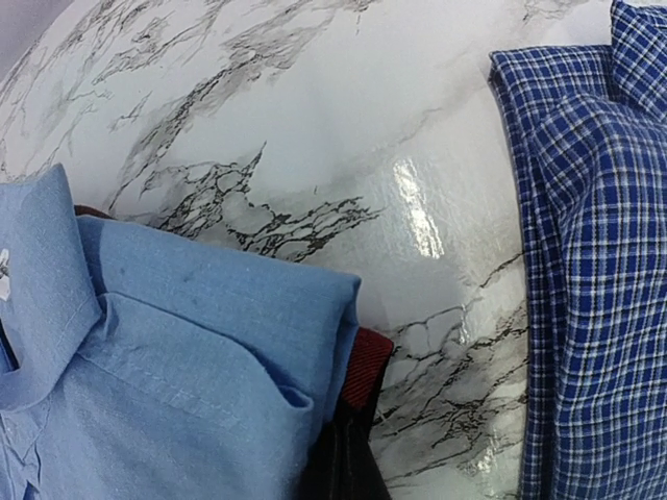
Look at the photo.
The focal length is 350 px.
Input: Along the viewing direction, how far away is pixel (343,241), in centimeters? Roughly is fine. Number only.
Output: 13
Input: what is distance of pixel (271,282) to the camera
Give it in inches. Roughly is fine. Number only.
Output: 3
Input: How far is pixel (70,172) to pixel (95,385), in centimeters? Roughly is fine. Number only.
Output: 18
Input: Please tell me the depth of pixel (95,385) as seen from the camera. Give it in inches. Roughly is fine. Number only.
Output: 3
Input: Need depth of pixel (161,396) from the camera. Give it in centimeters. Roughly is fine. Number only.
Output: 7
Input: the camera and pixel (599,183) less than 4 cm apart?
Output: no
